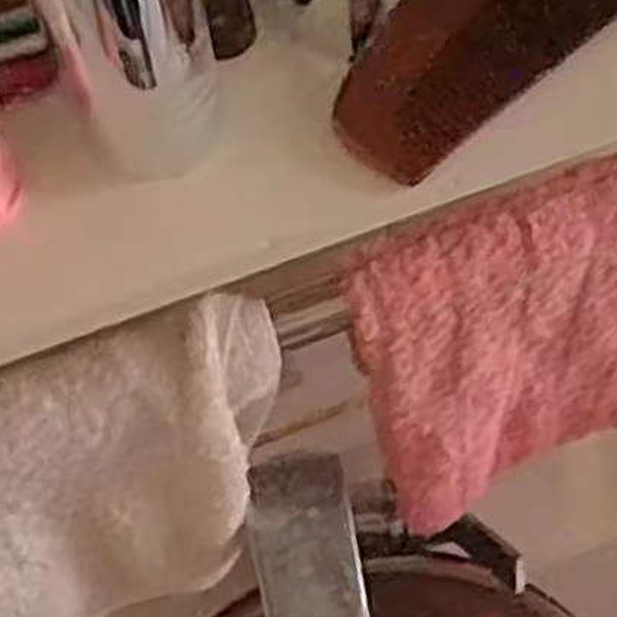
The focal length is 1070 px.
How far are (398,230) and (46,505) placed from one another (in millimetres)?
154

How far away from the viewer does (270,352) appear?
0.365 meters

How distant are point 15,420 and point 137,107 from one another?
111 mm

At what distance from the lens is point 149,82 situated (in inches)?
11.42

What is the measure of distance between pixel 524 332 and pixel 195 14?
190 mm

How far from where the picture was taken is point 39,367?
35.5cm

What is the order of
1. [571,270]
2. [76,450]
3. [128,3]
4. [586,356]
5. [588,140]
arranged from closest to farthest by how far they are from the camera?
[128,3], [588,140], [76,450], [571,270], [586,356]

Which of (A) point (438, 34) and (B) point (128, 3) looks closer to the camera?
(B) point (128, 3)

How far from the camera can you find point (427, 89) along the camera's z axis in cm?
31.2

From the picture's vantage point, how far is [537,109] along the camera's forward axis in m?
0.314

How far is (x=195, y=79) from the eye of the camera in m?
0.293

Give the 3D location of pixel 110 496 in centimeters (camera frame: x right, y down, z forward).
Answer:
(-7.0, 6.7, 38.3)

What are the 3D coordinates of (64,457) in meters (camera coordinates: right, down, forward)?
(-0.078, 0.049, 0.354)

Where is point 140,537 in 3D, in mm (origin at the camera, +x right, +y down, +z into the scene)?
(-63, 87, 408)

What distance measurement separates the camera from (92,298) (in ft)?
0.963

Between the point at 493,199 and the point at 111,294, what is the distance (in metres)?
0.148

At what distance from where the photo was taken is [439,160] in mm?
306

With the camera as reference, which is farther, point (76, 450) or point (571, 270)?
point (571, 270)

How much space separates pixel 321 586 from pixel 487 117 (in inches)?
7.45

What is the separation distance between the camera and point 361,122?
1.012 feet

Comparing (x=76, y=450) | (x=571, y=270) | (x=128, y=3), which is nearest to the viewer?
(x=128, y=3)

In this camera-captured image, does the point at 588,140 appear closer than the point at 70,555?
Yes

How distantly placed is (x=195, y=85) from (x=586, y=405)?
28.3cm
